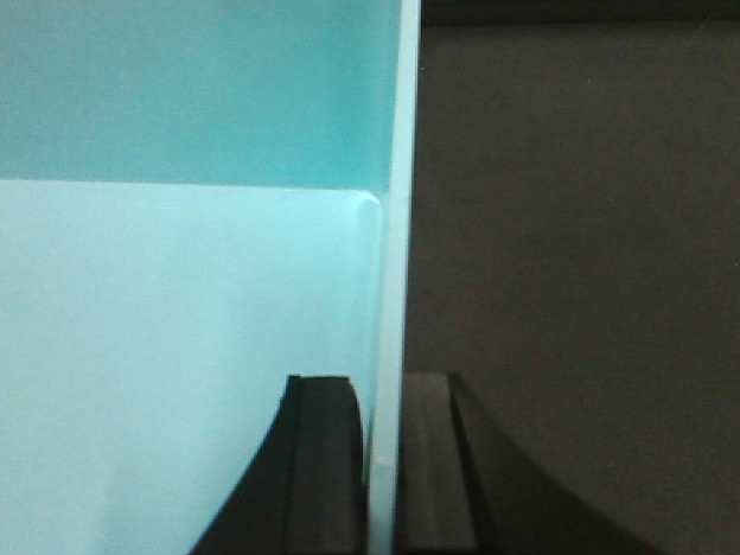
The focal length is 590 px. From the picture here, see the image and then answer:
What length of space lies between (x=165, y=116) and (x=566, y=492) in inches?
8.66

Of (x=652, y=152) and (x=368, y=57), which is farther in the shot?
(x=652, y=152)

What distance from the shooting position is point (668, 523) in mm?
458

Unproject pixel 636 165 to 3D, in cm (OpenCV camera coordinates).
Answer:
(31.5, -13.3, 69.6)

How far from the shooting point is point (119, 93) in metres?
0.235

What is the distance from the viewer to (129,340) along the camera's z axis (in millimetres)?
215

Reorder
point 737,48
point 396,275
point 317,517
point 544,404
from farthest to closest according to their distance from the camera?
point 737,48
point 544,404
point 396,275
point 317,517

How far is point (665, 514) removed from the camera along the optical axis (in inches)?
18.17

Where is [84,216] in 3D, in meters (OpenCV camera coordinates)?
(-0.114, -0.025, 0.236)

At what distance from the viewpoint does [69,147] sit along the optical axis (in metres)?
0.245

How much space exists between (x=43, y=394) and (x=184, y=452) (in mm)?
54

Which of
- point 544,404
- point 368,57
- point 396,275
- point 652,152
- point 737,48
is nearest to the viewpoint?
point 396,275

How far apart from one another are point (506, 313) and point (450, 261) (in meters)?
0.094

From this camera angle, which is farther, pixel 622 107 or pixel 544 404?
pixel 622 107

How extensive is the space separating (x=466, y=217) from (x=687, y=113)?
33.8 cm

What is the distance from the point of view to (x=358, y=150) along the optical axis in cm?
24.5

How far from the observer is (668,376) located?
0.529 metres

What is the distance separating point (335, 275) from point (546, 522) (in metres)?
0.163

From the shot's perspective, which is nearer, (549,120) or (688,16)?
(549,120)

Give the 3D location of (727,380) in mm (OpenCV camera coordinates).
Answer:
(324, 93, 541)

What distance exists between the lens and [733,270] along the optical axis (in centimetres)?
63.1

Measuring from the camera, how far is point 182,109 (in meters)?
0.241
